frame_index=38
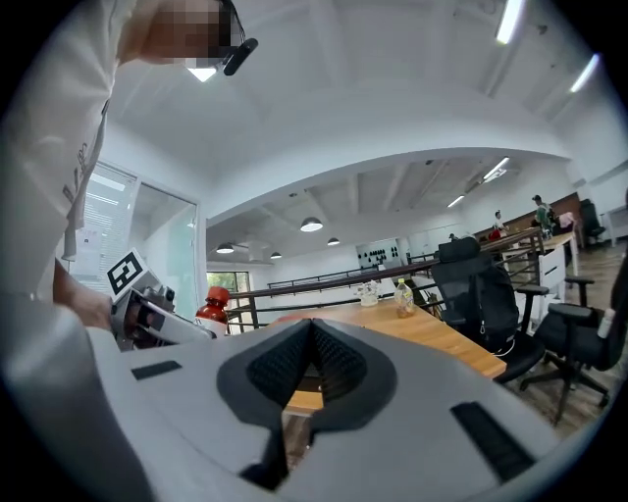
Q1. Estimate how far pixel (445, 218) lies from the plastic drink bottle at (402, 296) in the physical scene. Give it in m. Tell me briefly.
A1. Best guess: 6.94 meters.

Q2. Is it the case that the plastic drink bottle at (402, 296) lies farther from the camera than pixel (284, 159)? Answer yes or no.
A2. no

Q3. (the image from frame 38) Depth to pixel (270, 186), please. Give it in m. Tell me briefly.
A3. Roughly 1.76 meters.

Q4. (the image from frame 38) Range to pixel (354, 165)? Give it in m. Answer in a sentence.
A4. That's 1.49 meters.

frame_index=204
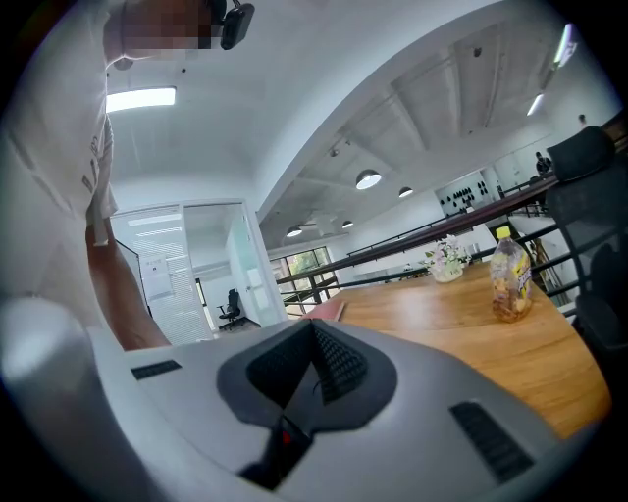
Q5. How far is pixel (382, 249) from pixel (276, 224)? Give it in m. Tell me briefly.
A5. Approximately 4.86 meters.

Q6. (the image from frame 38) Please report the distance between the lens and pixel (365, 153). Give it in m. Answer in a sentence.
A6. Pixel (365, 153) sits about 1.44 meters away.

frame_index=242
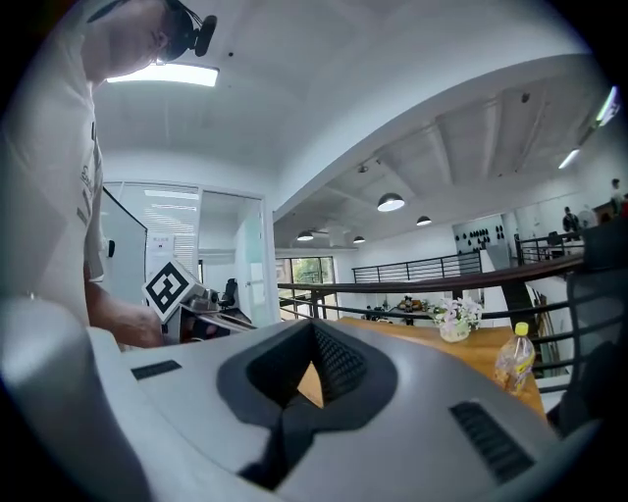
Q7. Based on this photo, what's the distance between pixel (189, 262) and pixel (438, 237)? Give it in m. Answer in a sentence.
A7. They're about 7.15 meters apart.

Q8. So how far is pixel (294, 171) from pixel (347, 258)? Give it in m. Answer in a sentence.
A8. The distance is about 5.62 meters.

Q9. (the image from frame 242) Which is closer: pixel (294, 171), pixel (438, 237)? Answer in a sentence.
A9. Pixel (294, 171) sits closer.

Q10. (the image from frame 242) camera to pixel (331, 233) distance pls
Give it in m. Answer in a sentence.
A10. The depth is 5.14 meters.

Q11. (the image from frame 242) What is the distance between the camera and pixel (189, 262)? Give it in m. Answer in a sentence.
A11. It's roughly 1.47 meters from the lens.

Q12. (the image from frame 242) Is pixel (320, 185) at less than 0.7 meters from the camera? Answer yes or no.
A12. no

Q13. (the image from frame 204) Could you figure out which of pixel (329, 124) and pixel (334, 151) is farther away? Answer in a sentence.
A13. Pixel (334, 151) is further away.

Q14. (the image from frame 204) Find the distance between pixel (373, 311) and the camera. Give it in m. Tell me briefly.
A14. Roughly 0.57 meters from the viewpoint.

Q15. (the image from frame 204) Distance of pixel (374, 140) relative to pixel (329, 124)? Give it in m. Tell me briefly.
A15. approx 3.15 meters

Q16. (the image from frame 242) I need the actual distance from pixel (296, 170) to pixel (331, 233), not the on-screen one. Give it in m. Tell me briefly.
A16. About 3.39 meters.

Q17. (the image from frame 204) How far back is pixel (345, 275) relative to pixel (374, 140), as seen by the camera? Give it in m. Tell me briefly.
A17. Roughly 3.49 meters farther from the camera.

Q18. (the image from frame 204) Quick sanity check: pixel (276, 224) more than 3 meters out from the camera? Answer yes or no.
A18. yes

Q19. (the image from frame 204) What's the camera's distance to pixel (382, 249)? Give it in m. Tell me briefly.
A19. Somewhere near 1.01 meters.

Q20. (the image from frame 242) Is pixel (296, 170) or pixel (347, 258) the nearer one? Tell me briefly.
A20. Pixel (296, 170), I think.

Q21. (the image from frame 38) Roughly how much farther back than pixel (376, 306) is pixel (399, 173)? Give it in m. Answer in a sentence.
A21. Depth difference is 2.67 meters.

